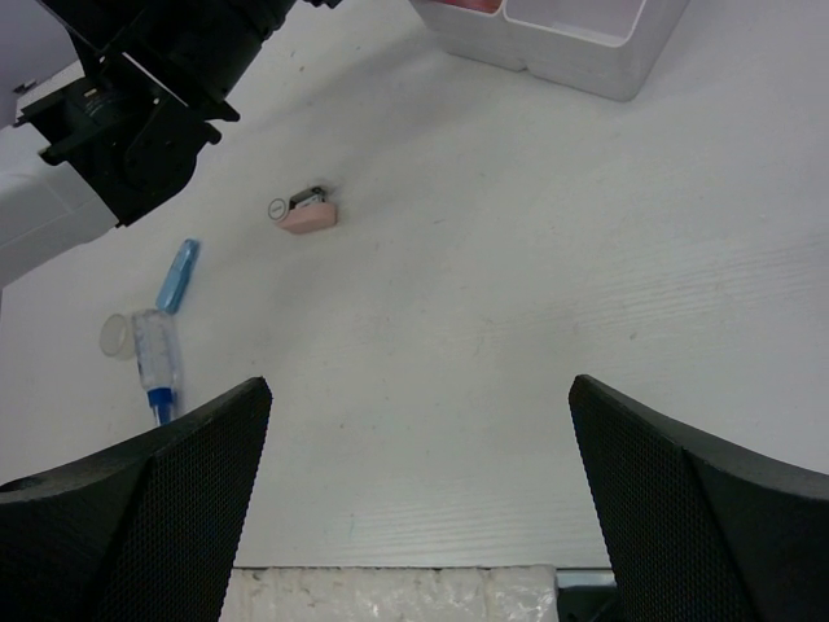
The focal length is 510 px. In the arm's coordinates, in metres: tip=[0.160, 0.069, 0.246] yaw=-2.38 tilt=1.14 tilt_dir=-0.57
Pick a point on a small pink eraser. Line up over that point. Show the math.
Small pink eraser: pixel (315, 217)
Where the gripper would land: (579, 405)
Offset right in the picture ≈ -0.221 m
Offset up in the picture ≈ 0.173 m
Picture right, in the arm's axes = (cos(yaw), sin(yaw)) = (cos(-2.38), sin(-2.38)) = (-0.724, -0.690)
Picture up, in the arm's axes = (-sin(yaw), cos(yaw)) = (0.690, -0.724)
Move = offset right × picture right + offset up × picture up = -0.221 × (-0.724, -0.690) + 0.173 × (0.690, -0.724) = (0.279, 0.027) m
Target = tip + move = (0.160, 0.069) + (0.279, 0.027) = (0.439, 0.096) m
Distance to move = √(0.279² + 0.027²) = 0.280 m
Lined up before the move (within 0.02 m)? 0.280 ≥ 0.02, so no
